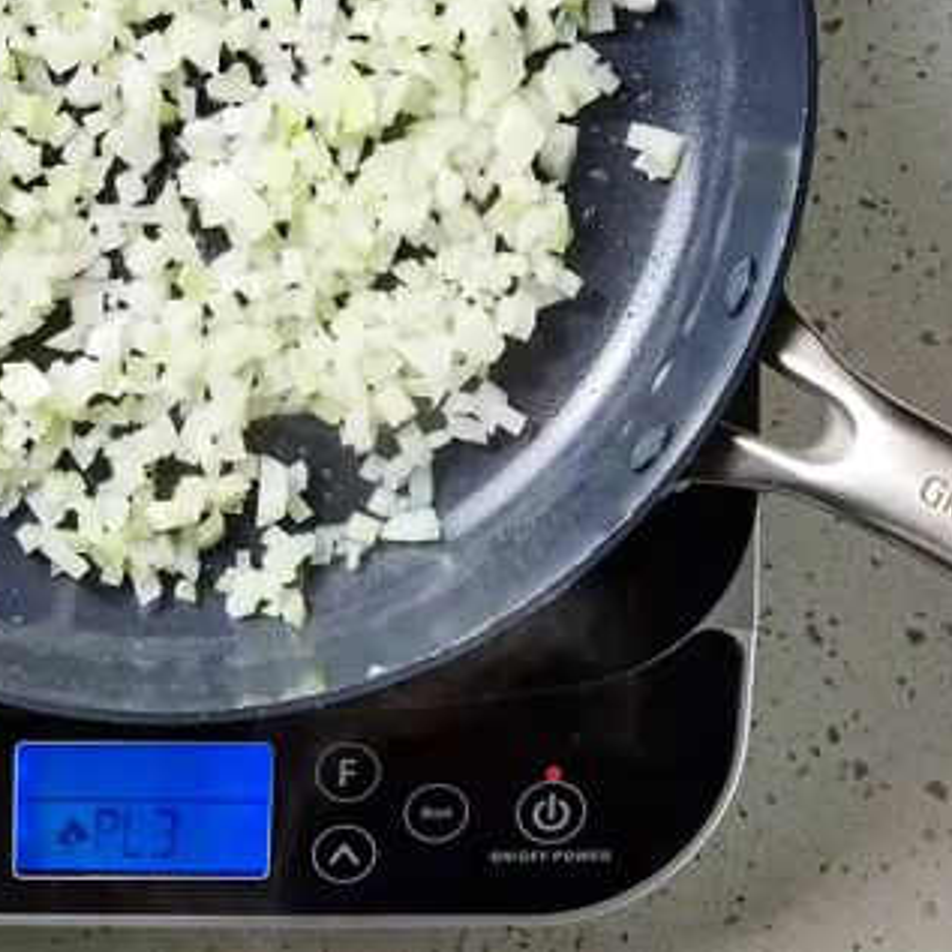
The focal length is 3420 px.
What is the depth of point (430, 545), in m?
0.83
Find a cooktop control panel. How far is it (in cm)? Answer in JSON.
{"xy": [142, 800], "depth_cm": 81.1}
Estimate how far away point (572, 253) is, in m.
0.83
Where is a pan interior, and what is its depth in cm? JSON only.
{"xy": [632, 229], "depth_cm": 83.1}
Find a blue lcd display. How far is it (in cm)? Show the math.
Location: (142, 809)
Opposite edges: (13, 809), (271, 809)
Span in the image = 271 - 13 = 258 px
True span ≈ 6.1 cm
Distance = focal length × true span / span in the image = 3420 × 6.1 / 258 = 80.9 cm
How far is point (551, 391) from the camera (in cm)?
83.5
